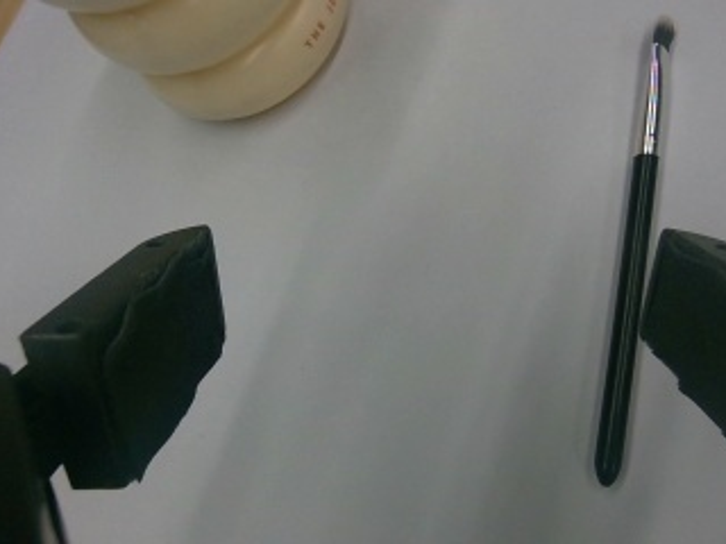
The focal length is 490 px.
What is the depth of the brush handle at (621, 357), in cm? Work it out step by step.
Actual span ≈ 10.7 cm
Opposite edges: (605, 486), (648, 155)
Span in the image = √((648 - 605)² + (486 - 155)²) = 334 px
Distance from the camera = focal length × actual span / span in the image = 490 × 10.7 / 334 = 15.7 cm
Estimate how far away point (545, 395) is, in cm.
15.6
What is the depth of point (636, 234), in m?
0.160
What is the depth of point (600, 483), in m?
0.145
